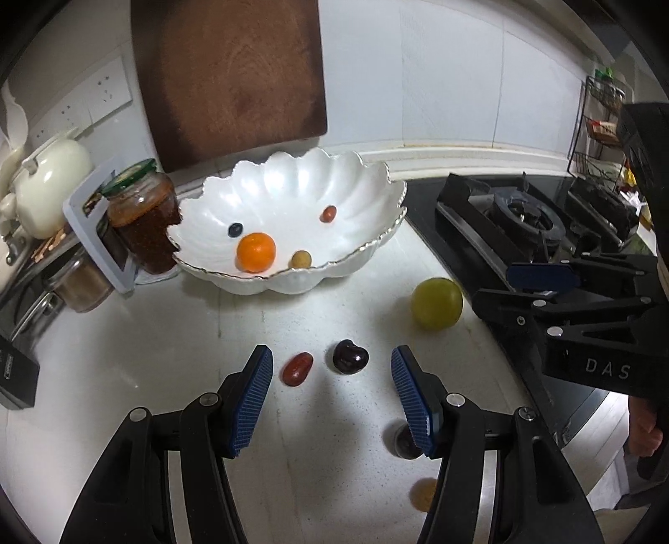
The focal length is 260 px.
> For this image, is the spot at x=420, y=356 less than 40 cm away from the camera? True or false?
True
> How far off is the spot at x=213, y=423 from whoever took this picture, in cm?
6.9 cm
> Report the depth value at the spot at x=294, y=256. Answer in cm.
26.8 cm
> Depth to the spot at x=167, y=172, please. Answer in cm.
31.8 cm
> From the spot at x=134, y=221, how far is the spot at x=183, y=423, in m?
0.278 m
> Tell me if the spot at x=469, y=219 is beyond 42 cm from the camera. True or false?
False
